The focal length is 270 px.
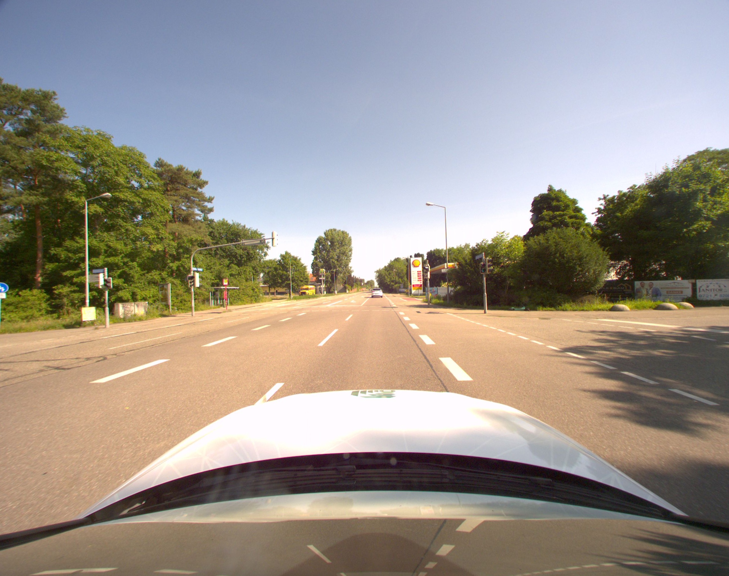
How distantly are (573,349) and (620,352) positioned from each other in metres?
0.79

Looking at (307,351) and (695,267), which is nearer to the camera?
(307,351)

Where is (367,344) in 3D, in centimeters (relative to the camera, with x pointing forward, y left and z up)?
(738, 6, -155)

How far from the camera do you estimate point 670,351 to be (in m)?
5.85

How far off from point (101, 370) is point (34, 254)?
2943 cm

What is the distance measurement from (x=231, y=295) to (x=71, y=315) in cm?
1872

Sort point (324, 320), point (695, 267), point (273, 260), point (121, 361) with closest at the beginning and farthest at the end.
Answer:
1. point (121, 361)
2. point (324, 320)
3. point (695, 267)
4. point (273, 260)

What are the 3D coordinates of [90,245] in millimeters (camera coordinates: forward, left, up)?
(19850, 20339, 2933)

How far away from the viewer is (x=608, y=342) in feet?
22.2

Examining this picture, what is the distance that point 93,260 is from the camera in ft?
66.1

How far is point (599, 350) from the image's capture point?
6059mm

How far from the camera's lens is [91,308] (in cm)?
1808

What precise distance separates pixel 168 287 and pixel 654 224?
1502 inches

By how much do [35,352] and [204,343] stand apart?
537 cm

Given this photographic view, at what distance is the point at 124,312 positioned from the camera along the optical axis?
19866mm

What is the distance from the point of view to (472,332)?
887 cm

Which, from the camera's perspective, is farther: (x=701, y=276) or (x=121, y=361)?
(x=701, y=276)

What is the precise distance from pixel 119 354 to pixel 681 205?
28.1m

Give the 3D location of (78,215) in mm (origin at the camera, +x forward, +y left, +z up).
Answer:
(21764, 23219, 5602)

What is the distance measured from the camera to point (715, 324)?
29.3 ft

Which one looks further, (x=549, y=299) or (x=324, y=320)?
(x=549, y=299)

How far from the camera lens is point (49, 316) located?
19172mm

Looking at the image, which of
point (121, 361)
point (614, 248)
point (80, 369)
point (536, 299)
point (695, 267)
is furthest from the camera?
point (695, 267)
